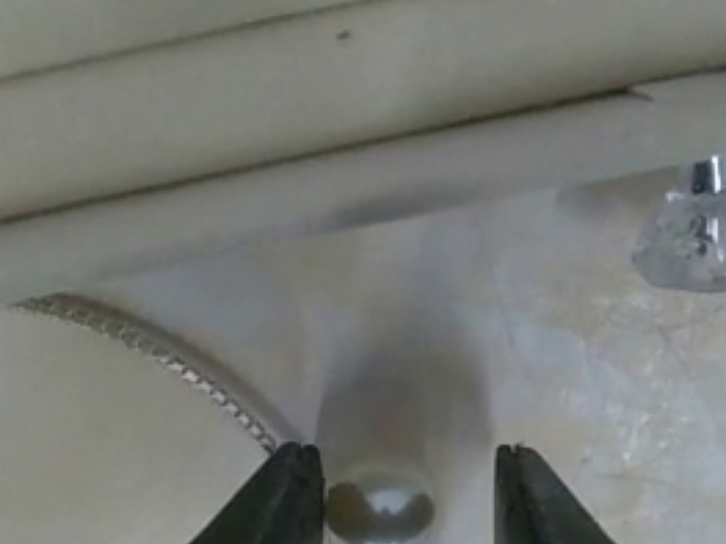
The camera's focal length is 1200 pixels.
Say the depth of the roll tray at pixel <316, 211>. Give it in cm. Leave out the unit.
12.3
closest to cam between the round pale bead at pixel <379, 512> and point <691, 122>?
point <691, 122>
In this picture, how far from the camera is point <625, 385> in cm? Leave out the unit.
15.8
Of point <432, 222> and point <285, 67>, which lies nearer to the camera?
point <285, 67>
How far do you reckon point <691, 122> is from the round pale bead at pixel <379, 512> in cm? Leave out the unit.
6.7
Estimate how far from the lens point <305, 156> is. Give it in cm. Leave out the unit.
13.1
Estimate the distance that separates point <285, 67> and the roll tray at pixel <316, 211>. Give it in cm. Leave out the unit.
1.6
